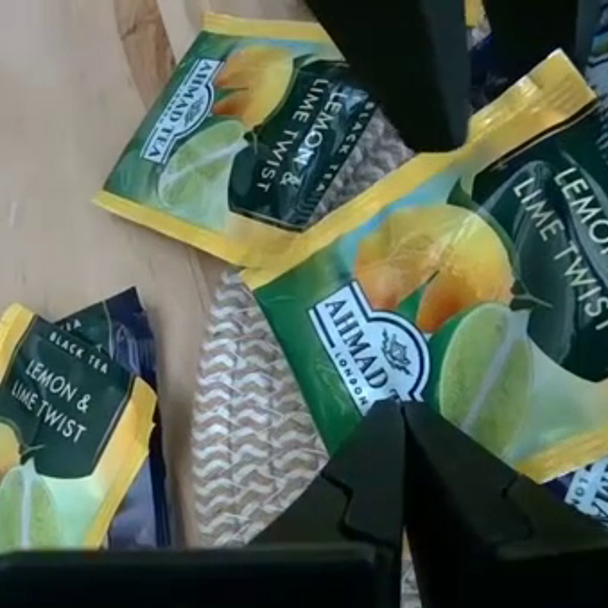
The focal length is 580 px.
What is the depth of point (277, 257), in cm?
11.6
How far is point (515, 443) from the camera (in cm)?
9.2
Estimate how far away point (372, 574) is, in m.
0.034
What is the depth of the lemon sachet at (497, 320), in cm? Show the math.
Real span ≈ 6.0 cm
Opposite edges: (393, 172), (595, 458)
Apparent span = √((595 - 393)² + (458 - 172)²) = 350 px
Distance = focal length × real span / apparent span = 580 × 6.0 / 350 = 9.9 cm
